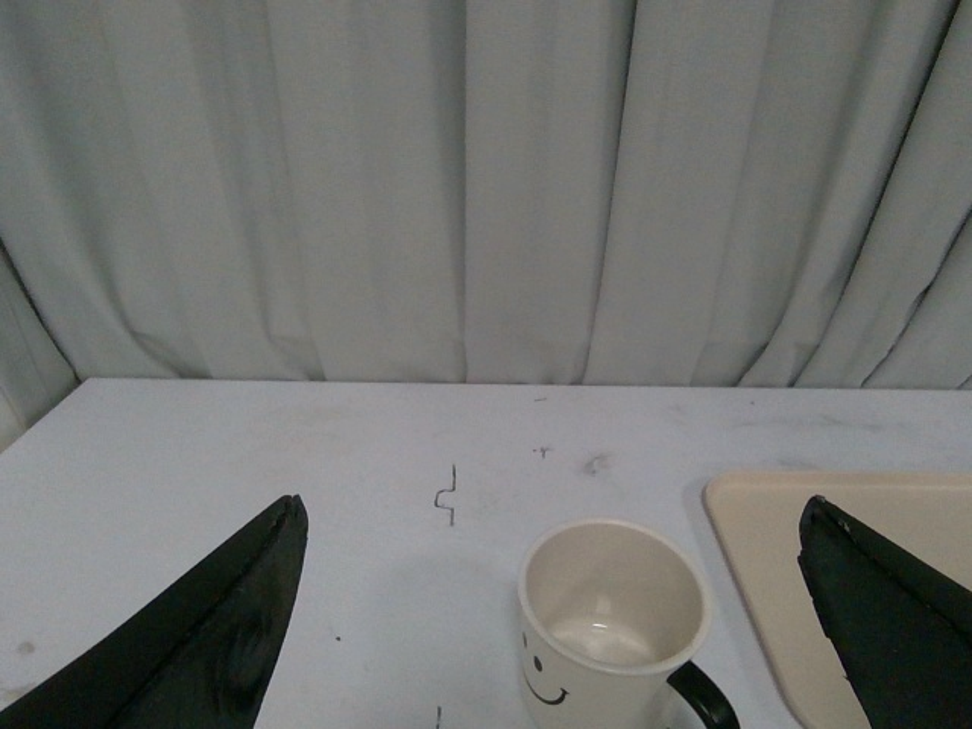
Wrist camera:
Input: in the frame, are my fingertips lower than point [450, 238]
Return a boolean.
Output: True.
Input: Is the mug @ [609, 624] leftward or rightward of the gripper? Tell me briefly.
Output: From what I can see, right.
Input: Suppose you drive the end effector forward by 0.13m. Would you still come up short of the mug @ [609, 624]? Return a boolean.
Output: True
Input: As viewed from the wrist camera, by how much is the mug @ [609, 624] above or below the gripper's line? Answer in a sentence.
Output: I'd say 0.257m down.
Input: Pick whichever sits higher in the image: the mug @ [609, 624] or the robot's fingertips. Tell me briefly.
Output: The robot's fingertips are higher in the image.
